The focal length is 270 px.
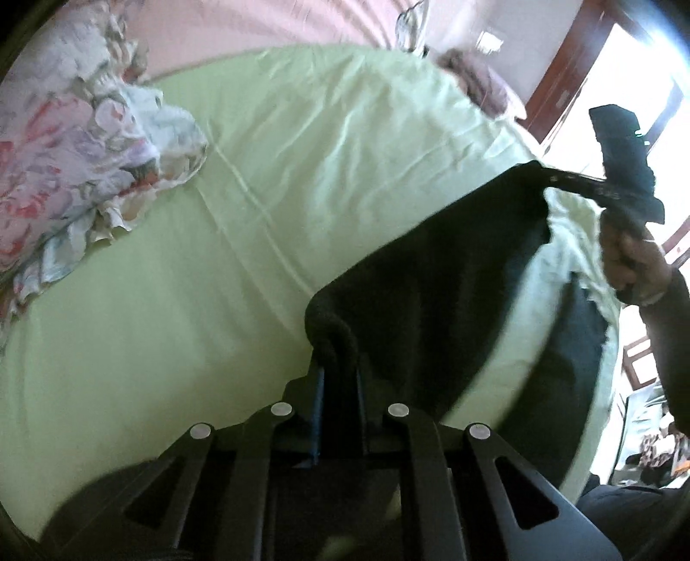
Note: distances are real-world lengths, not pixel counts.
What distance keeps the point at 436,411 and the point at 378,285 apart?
0.095 meters

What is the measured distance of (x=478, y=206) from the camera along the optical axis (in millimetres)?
213

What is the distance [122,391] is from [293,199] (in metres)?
0.194

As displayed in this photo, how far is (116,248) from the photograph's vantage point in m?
0.152

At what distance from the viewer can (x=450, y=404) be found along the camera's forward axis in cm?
16.1

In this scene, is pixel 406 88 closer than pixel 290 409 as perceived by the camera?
No

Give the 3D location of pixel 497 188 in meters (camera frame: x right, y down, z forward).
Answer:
(0.152, -0.098, 0.210)

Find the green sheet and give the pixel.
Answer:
(259,241)

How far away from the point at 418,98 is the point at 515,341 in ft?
1.327

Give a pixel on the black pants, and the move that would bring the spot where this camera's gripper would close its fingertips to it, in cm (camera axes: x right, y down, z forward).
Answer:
(435, 285), offset (6.8, -3.8, 5.1)

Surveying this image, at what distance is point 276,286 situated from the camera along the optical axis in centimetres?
17.8

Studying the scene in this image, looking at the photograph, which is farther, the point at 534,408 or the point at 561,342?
the point at 561,342

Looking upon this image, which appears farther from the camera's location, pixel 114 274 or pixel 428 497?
pixel 114 274

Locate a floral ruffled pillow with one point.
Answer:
(73, 168)

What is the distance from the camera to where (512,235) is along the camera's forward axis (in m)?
0.217

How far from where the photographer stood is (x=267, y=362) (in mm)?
159

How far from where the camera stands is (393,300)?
17.0 cm

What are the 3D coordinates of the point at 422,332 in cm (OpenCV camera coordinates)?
(5.6, 2.8, 17.1)

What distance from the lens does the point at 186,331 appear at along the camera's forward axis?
152 millimetres

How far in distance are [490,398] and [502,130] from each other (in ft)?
1.820
